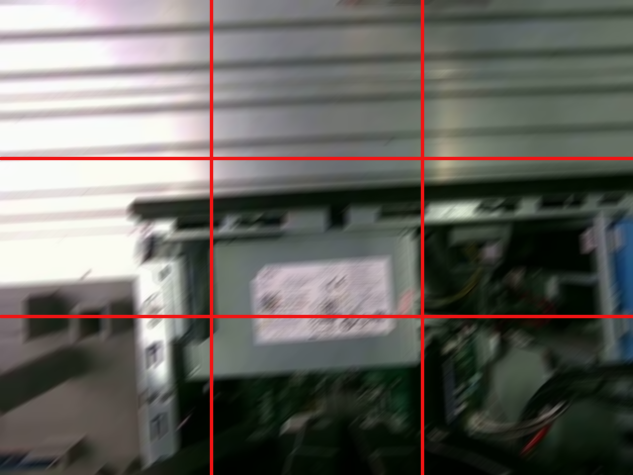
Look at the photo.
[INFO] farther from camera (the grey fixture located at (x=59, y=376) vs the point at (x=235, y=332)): The grey fixture located at (x=59, y=376)
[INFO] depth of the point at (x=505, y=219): 22.0 cm
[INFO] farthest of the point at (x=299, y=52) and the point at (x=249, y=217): The point at (x=299, y=52)
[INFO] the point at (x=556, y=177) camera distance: 22.1 cm
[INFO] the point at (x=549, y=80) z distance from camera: 39.2 cm
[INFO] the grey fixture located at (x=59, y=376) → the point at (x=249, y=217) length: 27.1 cm
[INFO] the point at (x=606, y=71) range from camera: 39.3 cm
